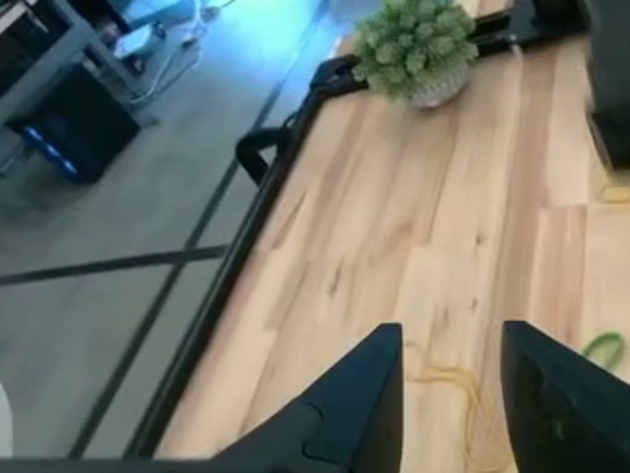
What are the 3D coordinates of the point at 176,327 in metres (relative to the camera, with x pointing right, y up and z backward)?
(-0.491, -0.330, -2.268)

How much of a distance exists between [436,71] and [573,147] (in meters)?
0.19

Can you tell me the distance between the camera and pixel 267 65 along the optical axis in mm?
3514

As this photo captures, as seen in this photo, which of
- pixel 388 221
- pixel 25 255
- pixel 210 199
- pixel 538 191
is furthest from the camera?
pixel 25 255

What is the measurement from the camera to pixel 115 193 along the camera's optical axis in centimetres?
337.6

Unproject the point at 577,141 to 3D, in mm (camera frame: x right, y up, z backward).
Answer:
(266, 96, -579)

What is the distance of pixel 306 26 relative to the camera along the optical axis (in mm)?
3620

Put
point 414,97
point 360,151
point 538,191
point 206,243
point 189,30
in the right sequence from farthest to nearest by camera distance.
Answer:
1. point 189,30
2. point 206,243
3. point 360,151
4. point 414,97
5. point 538,191

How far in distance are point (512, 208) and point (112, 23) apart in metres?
4.85

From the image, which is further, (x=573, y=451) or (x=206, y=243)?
(x=206, y=243)

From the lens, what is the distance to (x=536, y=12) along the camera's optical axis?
727mm

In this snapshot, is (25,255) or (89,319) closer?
(89,319)

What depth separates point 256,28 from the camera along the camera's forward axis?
4.02 meters

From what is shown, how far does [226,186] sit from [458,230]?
89.60 inches

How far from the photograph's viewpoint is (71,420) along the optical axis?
223.1 centimetres

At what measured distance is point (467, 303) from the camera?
519 millimetres

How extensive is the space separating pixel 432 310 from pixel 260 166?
0.43m

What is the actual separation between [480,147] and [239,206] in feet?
6.63

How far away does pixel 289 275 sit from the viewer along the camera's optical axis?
68.1 centimetres

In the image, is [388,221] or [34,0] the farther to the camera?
[34,0]

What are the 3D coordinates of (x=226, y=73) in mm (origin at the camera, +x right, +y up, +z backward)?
(-518, 988, -3764)

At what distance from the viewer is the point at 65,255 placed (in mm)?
3171

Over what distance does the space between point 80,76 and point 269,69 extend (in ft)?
3.46
